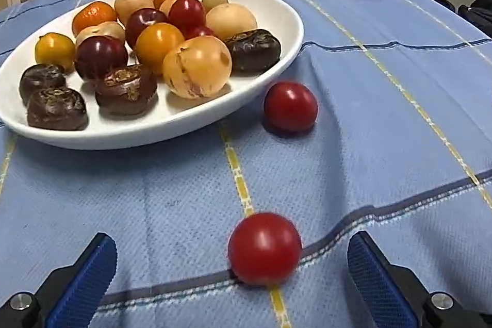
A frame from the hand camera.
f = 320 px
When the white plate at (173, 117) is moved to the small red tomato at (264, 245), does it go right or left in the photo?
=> Right.
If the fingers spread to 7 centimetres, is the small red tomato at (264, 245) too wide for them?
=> No.
